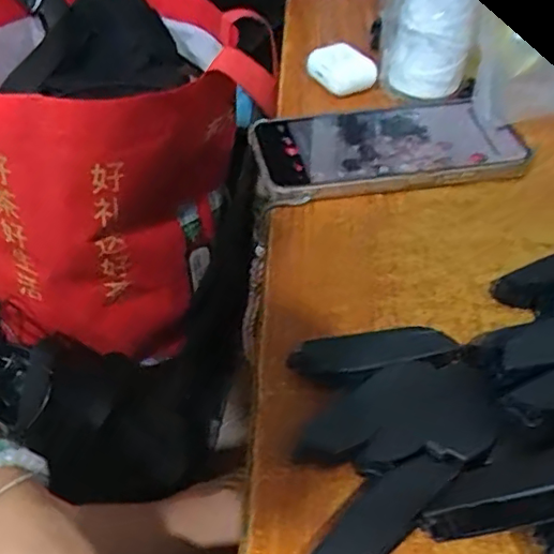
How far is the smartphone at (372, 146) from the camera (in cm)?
40.9
